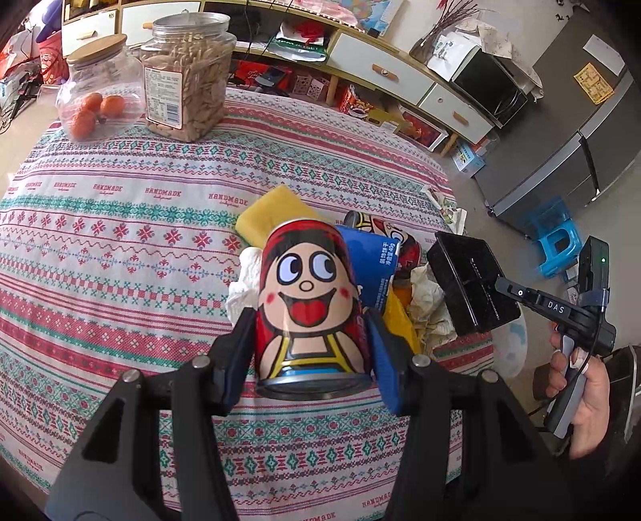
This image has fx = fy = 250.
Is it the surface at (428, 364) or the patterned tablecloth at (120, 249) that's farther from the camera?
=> The patterned tablecloth at (120, 249)
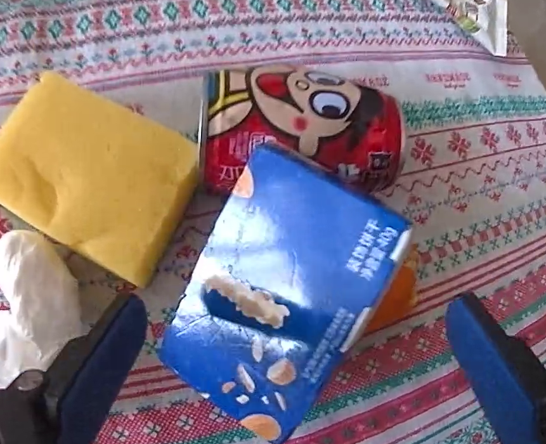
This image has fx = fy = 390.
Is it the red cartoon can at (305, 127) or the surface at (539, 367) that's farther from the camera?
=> The red cartoon can at (305, 127)
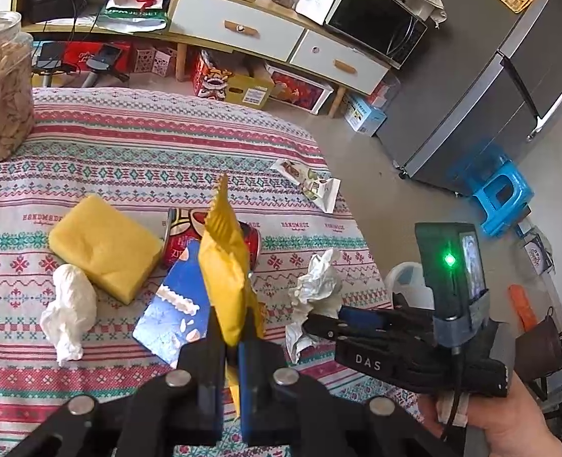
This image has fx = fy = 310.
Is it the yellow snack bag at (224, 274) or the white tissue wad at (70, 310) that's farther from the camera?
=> The white tissue wad
